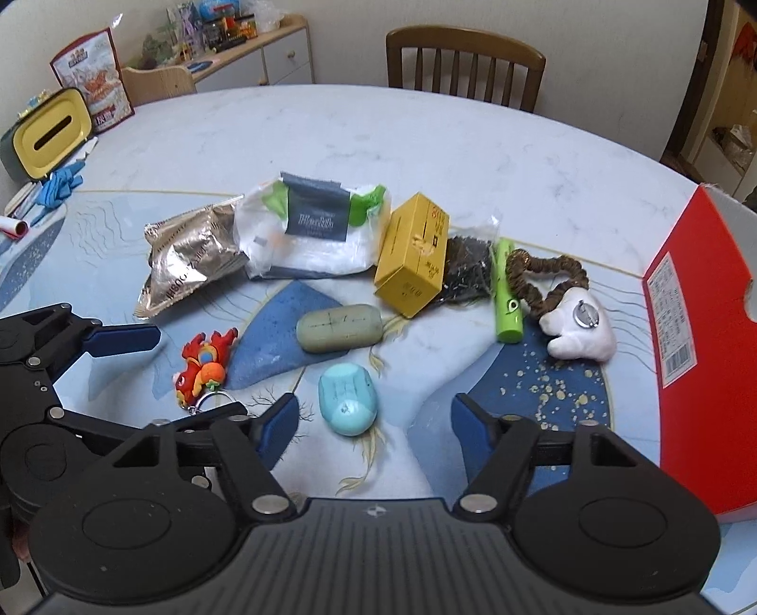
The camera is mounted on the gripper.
- I'm curious how wide the yellow box at [411, 261] is. Use a full sentence.
- A grasp on the yellow box at [411, 261] requires a jaw opening of about 4 cm.
- Please compute the straight-line distance between the green tube at [508, 312] and the yellow box at [411, 261]. Use a full sentence.
- The straight-line distance between the green tube at [508, 312] and the yellow box at [411, 261] is 7 cm.
